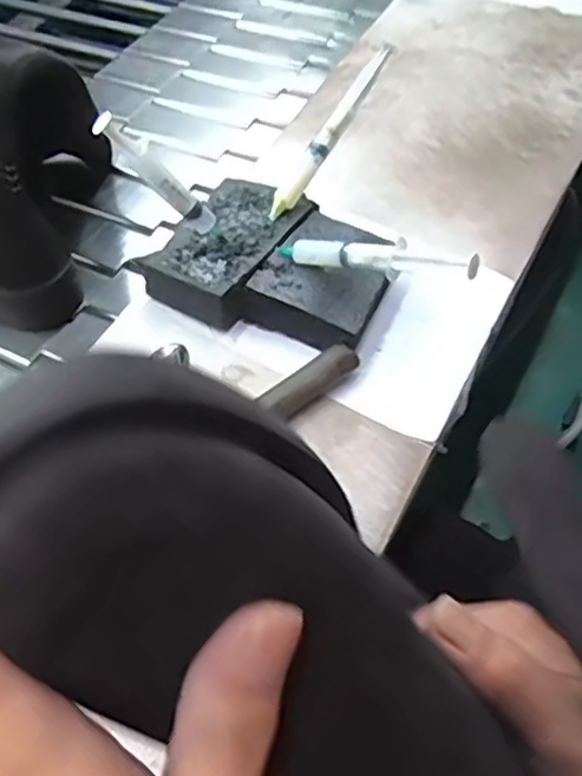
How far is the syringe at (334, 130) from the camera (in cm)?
52.8
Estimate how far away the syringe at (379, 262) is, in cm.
47.5
